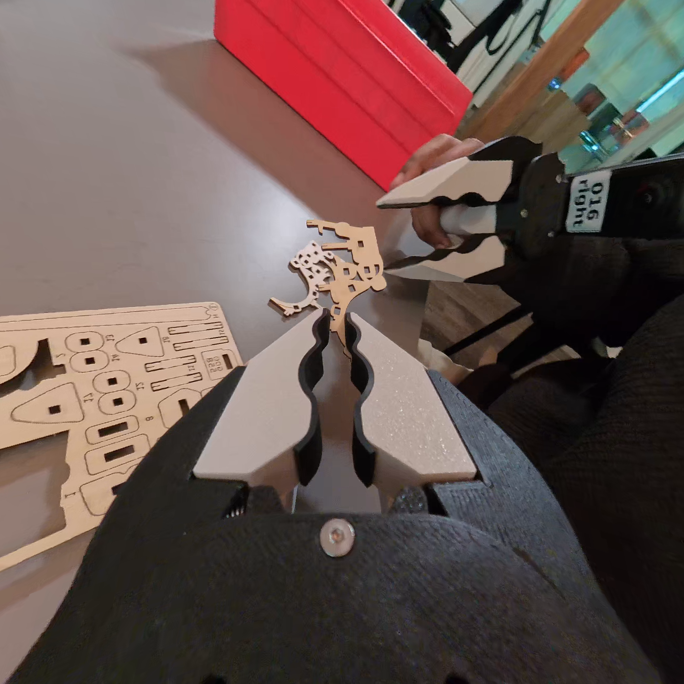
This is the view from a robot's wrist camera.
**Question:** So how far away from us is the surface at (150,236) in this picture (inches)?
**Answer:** 6.8 in

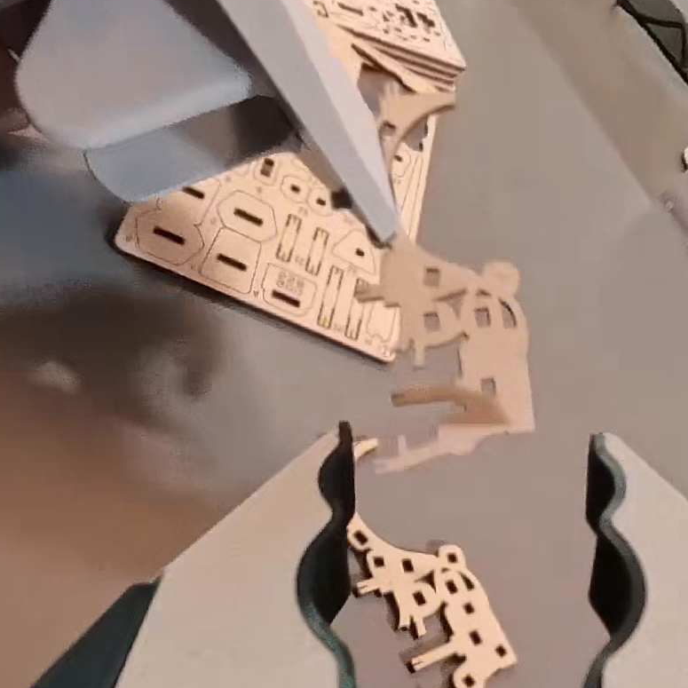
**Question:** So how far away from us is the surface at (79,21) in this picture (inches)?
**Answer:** 6.8 in

